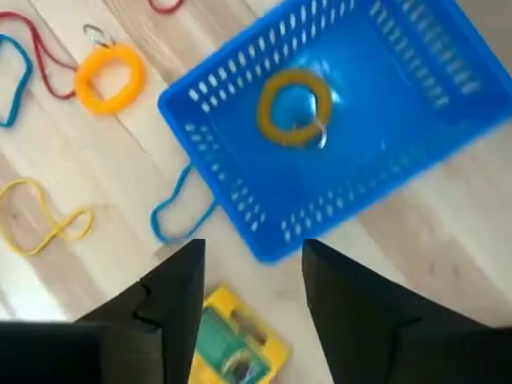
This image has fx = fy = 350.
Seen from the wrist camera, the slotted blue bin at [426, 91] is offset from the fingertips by 12cm right.
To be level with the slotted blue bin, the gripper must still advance 13cm.
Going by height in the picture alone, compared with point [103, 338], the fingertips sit higher.
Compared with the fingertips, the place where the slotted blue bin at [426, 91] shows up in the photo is higher.
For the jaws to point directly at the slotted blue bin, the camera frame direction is up.
